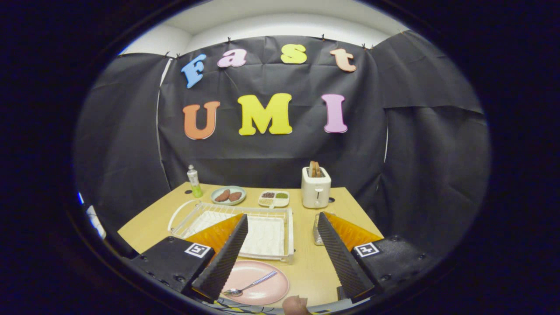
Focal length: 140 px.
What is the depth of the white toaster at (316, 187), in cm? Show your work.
Physical span ≈ 13.1 cm
Endpoints: (301, 187), (330, 187)
Span in pixels = 330 - 301 = 29 px
Depth = focal length · physical span / span in pixels = 140 · 13.1 / 29 = 63.2 cm
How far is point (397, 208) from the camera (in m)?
0.678
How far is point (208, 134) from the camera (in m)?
0.867
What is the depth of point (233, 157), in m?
0.900
